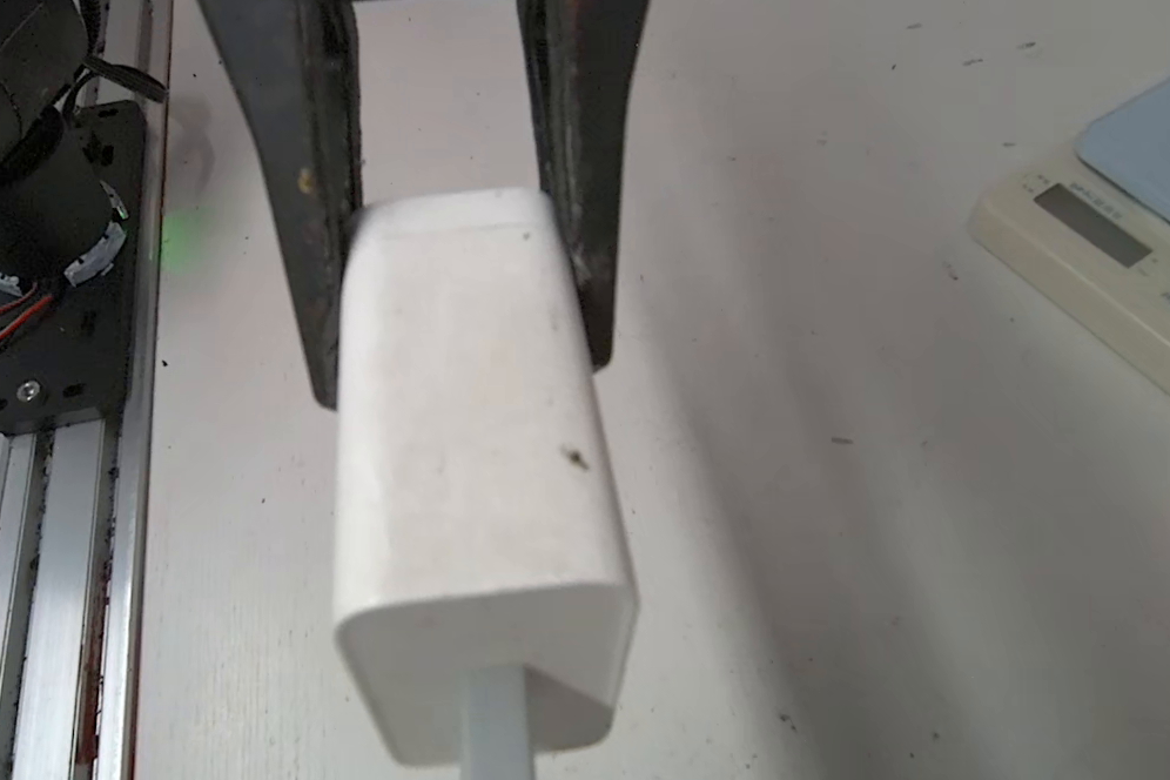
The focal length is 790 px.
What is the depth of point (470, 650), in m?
0.08
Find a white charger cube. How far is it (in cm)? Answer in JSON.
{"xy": [478, 516], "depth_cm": 8.0}
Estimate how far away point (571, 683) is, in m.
0.09
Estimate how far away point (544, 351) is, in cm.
9.1
